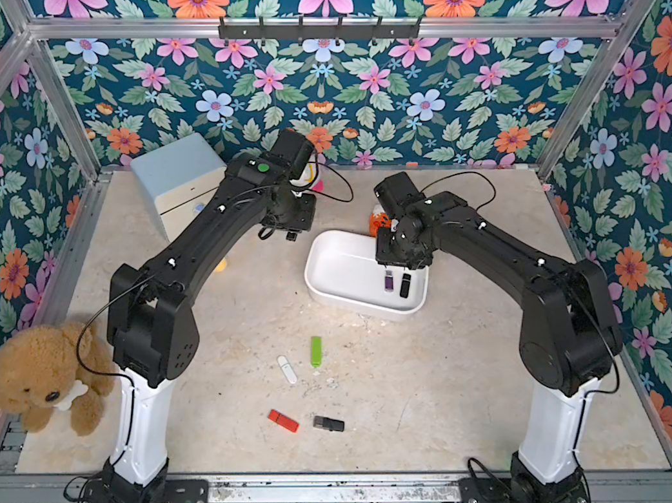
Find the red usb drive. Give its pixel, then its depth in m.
(287, 423), 0.836 m
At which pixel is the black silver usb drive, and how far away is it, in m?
(323, 422), 0.832 m
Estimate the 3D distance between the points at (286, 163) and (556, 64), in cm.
72.9
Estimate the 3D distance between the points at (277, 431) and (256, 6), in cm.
80.3
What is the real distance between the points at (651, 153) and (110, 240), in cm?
114.6
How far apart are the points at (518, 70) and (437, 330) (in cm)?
59.8
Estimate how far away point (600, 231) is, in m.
1.055
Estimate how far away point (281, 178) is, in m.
0.646
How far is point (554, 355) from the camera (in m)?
0.514
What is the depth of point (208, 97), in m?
1.105
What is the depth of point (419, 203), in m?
0.704
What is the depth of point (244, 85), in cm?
108.0
